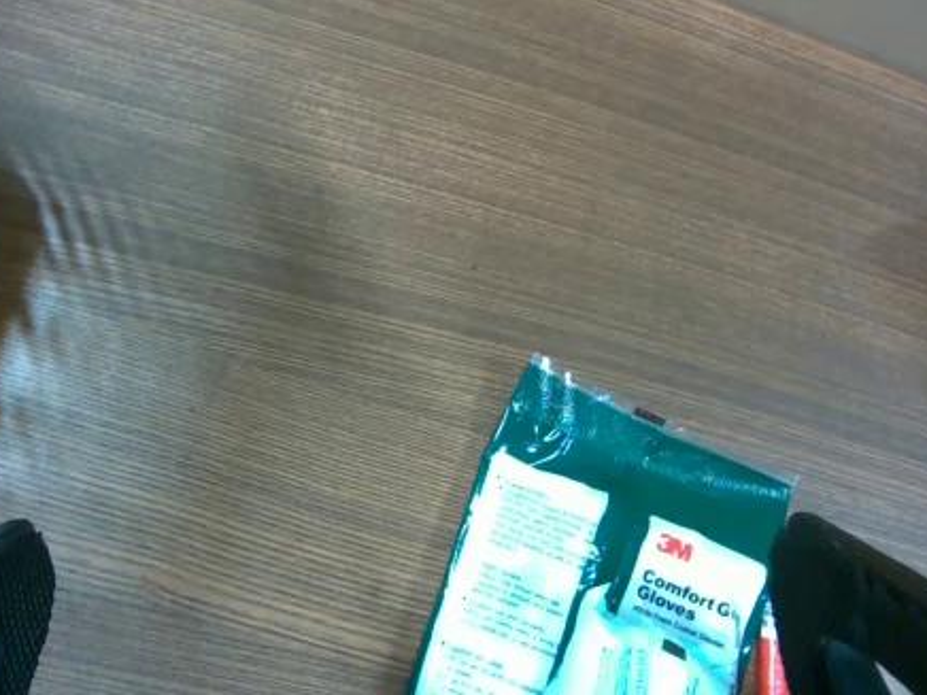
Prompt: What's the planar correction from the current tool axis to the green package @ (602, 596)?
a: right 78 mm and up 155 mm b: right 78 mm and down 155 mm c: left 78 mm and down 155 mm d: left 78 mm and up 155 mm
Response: b

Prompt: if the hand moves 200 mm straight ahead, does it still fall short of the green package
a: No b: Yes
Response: a

